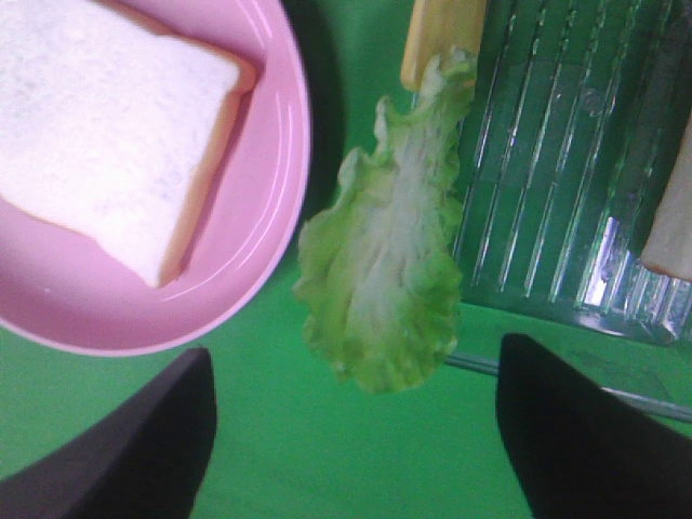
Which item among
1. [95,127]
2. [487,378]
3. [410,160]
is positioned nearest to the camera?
[410,160]

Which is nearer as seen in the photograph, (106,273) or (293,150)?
(293,150)

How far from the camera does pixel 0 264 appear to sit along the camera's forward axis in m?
0.271

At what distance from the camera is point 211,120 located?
0.225 m

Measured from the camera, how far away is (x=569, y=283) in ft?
0.770

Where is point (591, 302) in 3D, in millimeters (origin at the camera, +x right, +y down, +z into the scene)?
(107, 27, 235)

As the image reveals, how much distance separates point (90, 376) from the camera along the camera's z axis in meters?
0.296

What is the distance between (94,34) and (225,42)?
5.2 centimetres

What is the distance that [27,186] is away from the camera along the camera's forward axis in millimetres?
245

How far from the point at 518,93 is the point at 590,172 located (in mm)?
44

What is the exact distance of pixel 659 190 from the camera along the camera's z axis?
217 millimetres

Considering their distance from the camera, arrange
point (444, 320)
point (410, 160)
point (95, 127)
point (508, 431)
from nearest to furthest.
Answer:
point (508, 431) < point (410, 160) < point (444, 320) < point (95, 127)

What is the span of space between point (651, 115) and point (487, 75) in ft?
0.214

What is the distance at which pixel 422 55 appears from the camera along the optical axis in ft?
0.515

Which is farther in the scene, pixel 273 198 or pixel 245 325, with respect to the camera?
pixel 245 325

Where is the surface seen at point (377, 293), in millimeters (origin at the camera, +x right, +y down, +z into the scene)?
(11, 18, 178)

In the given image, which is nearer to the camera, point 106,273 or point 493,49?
point 493,49

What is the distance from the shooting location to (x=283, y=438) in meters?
0.282

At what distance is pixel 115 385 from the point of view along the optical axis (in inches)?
11.57

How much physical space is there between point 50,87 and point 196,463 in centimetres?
19.3

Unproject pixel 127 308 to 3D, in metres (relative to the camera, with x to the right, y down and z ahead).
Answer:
(-0.106, 0.033, 0.263)

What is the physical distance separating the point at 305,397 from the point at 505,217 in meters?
0.133

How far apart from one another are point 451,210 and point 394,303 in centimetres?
5.7
